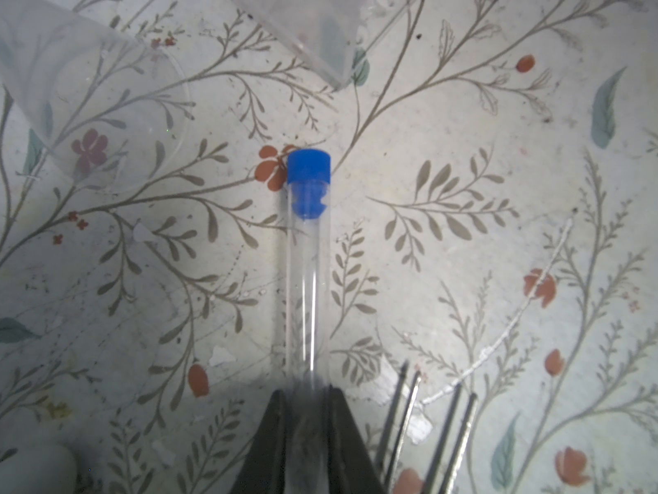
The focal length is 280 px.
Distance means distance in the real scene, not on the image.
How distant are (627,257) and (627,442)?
0.060 m

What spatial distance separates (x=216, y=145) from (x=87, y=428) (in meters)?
0.108

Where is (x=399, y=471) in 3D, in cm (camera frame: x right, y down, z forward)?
(2.4, 7.2, 9.8)

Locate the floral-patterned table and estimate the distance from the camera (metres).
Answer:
[508,171], 0.111 metres

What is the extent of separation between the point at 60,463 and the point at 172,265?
0.224 ft

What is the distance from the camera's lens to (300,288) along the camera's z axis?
0.094 meters

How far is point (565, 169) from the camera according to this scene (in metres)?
0.112

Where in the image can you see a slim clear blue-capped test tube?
[305,278]

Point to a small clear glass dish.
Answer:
[94,106]

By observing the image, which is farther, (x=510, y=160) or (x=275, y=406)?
(x=510, y=160)

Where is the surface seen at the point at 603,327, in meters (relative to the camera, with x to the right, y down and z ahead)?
(0.097, 0.027, 0.107)

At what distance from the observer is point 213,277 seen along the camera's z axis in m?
0.100

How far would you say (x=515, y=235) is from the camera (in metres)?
0.109

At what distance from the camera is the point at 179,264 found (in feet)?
0.329

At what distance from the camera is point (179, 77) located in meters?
0.107

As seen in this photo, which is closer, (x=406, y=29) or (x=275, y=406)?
(x=275, y=406)

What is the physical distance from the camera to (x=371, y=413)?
99 mm

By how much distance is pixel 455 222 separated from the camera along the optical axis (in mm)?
108

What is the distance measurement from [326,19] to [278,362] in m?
0.125
